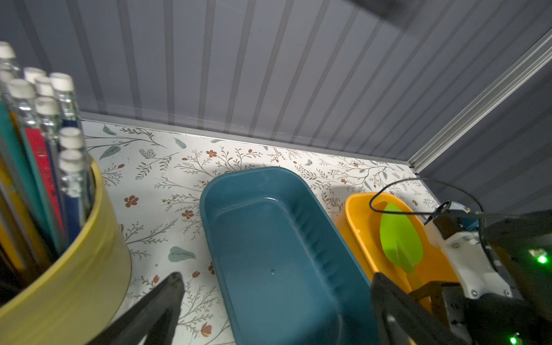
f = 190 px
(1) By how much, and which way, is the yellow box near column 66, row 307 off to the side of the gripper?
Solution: Left: 10.6 cm.
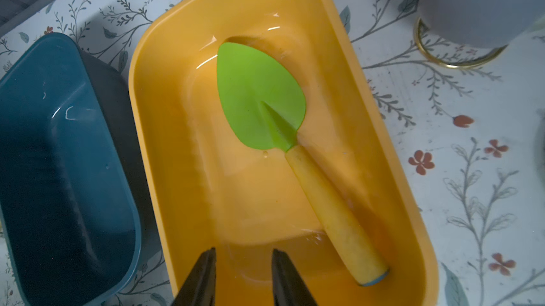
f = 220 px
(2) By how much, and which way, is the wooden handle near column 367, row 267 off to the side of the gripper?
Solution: Right: 7.8 cm.
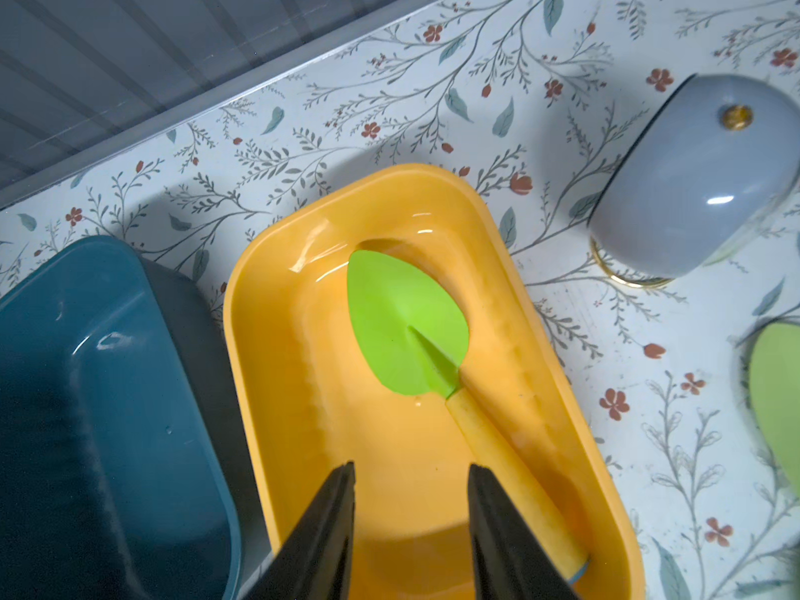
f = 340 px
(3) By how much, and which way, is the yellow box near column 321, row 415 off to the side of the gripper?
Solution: Left: 6.7 cm.
